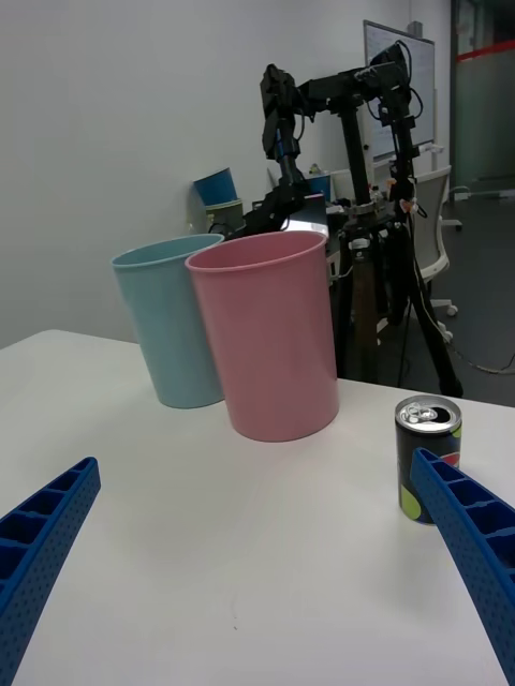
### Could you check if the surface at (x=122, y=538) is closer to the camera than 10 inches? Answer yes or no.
No

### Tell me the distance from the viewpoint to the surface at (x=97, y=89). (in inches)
65.4 inches

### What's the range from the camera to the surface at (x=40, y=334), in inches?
42.9 inches

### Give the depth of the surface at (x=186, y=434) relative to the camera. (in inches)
22.1 inches

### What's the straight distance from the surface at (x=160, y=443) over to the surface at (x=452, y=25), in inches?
282.5 inches

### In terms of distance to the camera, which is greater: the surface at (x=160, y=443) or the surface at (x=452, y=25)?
The surface at (x=452, y=25)

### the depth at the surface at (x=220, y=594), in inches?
13.4 inches

